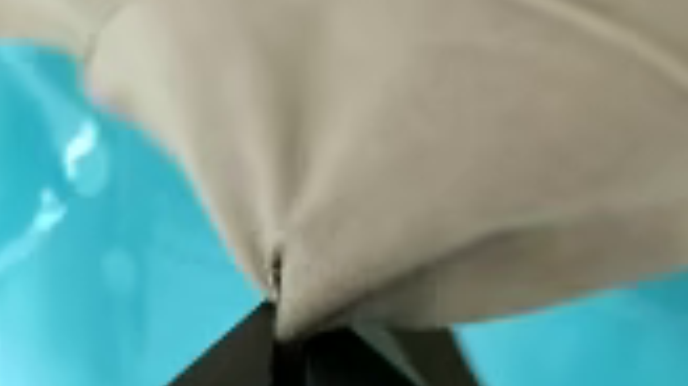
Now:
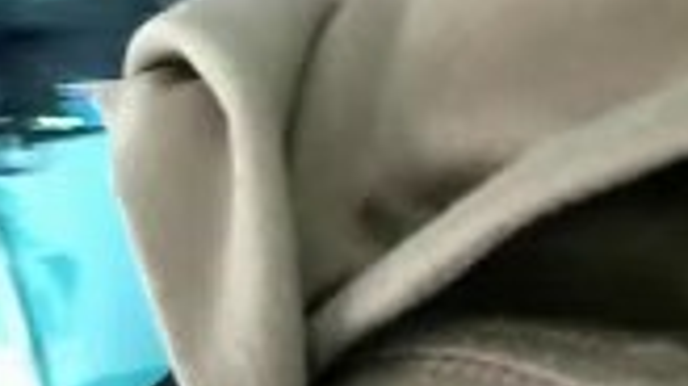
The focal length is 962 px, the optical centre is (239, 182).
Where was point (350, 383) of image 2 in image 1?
on the gripper
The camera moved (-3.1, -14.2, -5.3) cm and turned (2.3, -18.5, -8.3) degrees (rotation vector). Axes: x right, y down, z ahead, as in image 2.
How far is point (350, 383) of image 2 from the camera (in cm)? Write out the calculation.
In image 1: it moves with the camera, so can't triangulate
Depth: about 11.7 cm
